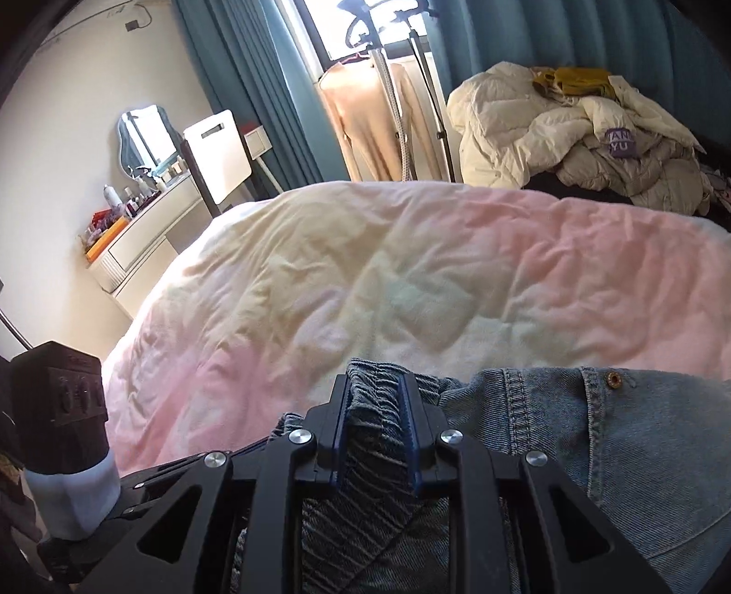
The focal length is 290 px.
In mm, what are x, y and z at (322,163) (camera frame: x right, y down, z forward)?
(-230, -713, 1386)

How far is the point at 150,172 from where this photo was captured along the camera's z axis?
105.7 cm

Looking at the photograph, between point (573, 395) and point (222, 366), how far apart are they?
0.915 feet

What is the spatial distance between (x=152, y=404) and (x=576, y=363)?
41.5 cm

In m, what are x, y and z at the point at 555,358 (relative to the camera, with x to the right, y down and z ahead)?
(0.137, 0.043, 0.168)

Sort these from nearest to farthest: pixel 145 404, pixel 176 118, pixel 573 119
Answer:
pixel 145 404, pixel 573 119, pixel 176 118

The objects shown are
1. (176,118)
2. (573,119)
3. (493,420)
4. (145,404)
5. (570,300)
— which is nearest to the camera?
(493,420)

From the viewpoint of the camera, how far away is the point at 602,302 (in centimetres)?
17.2

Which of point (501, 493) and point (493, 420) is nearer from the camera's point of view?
point (501, 493)

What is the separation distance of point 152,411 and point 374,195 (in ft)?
1.23

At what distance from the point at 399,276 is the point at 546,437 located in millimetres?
183

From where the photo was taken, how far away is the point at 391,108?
2.866 feet

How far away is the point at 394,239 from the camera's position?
0.28 m

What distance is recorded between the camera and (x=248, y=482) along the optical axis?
6.3cm

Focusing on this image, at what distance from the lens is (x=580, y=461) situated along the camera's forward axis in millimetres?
93

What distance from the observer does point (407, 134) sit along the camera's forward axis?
0.96m

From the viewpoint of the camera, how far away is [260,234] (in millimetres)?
359

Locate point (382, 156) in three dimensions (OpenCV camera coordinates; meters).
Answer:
(0.066, -0.580, 1.069)

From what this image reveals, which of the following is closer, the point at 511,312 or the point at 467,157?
the point at 511,312

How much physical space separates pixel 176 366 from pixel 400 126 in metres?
0.99

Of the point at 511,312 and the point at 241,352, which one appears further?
the point at 241,352

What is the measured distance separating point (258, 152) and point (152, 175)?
607mm

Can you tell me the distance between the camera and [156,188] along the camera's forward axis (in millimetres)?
988
